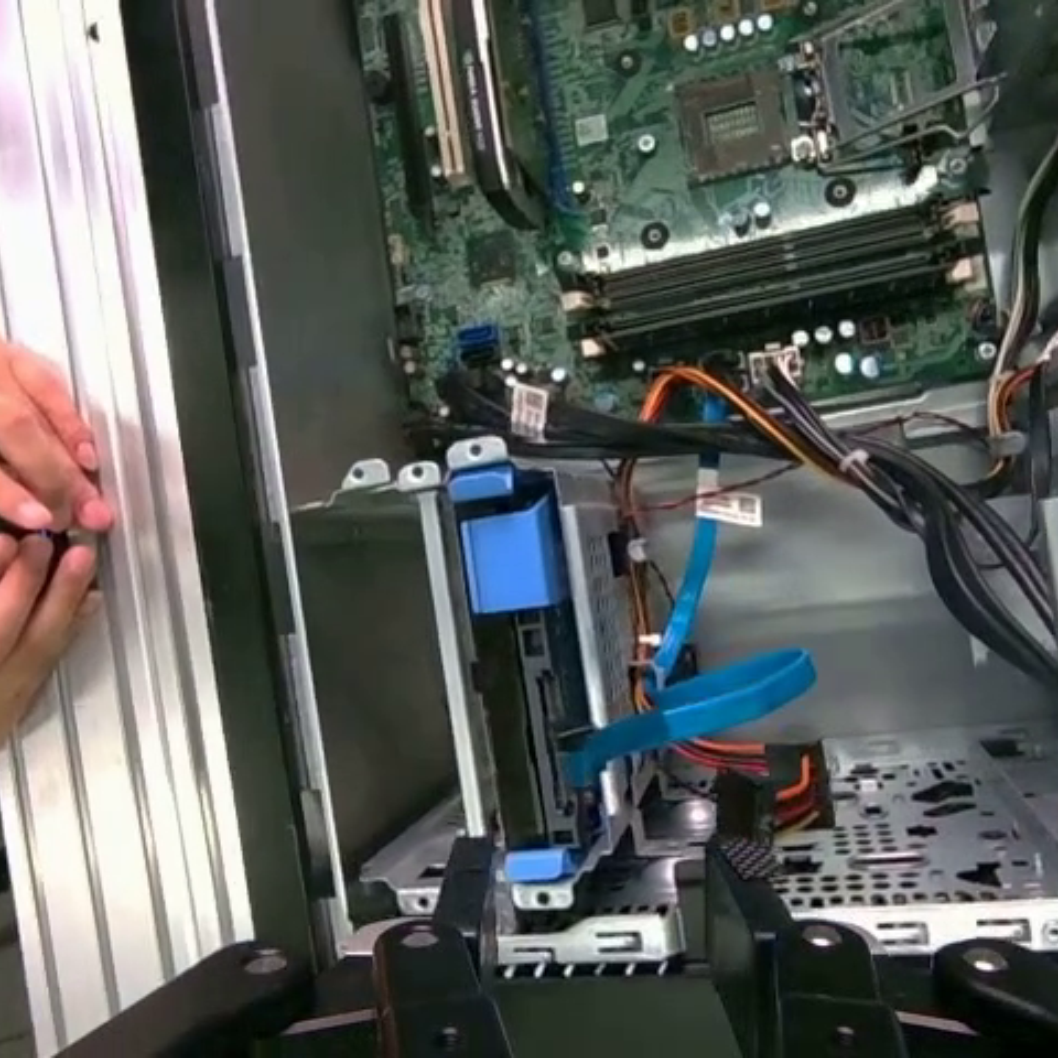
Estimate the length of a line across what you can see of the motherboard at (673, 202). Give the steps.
Real size ≈ 24.8 cm
Edges: (384, 209), (975, 196)
Apparent size = √((975 − 384)² + (209 − 196)²) = 591 px
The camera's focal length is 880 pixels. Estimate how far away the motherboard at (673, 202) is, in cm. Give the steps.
Depth = focal length × real size / apparent size = 880 × 24.8 / 591 = 36.9 cm
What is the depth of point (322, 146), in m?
0.339
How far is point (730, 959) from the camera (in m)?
0.125
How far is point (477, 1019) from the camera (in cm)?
9.4
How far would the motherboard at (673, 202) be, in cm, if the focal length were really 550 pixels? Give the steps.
Depth = focal length × real size / apparent size = 550 × 24.8 / 591 = 23.1 cm
